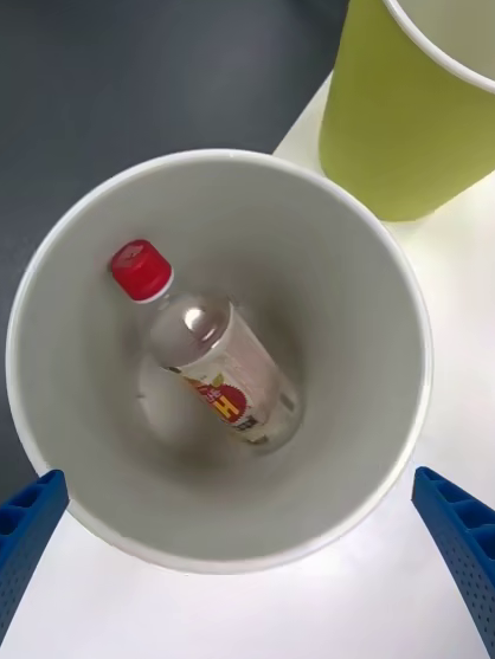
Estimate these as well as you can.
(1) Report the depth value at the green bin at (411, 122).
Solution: 32.8 centimetres or so.
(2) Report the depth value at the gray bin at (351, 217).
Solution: 24.7 centimetres or so.
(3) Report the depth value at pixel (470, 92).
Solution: 27.3 centimetres or so.
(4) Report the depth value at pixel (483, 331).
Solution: 48.4 centimetres or so.
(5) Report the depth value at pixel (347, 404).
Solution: 31.1 centimetres or so.
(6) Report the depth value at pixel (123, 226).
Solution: 26.2 centimetres or so.
